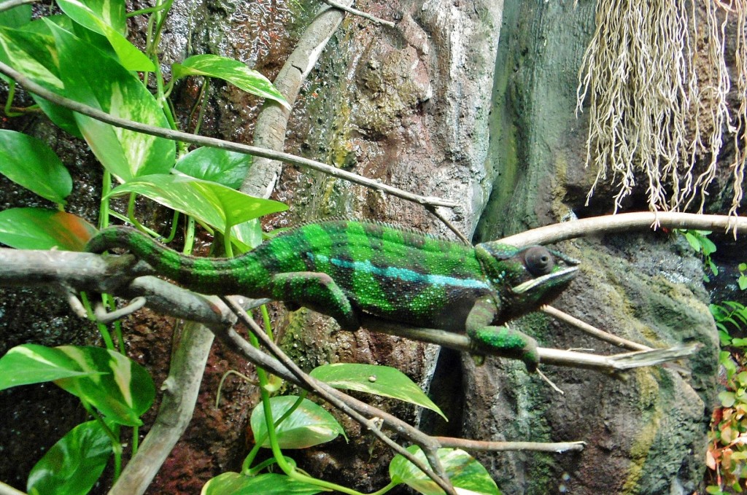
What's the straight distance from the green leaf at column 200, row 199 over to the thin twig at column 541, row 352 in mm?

about 220 millimetres

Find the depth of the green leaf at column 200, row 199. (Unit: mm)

about 431 millimetres

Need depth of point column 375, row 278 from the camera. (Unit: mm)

about 497 millimetres

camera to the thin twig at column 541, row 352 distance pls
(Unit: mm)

about 470 millimetres

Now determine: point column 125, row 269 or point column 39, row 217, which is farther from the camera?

point column 39, row 217

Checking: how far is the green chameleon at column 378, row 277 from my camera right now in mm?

about 497 millimetres

